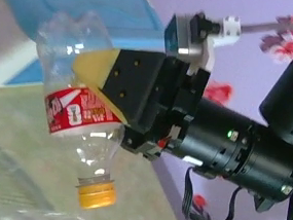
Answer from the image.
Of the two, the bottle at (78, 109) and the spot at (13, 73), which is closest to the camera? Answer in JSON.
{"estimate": "bottle at (78, 109)"}
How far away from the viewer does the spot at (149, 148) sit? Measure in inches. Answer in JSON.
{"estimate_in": 13.3}
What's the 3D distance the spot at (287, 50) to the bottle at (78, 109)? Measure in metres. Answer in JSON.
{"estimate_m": 0.537}
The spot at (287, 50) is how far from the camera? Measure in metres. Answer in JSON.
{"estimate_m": 0.741}
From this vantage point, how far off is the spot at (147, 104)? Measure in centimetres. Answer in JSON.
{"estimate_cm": 30.3}
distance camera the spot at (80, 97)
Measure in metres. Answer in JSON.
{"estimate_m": 0.310}
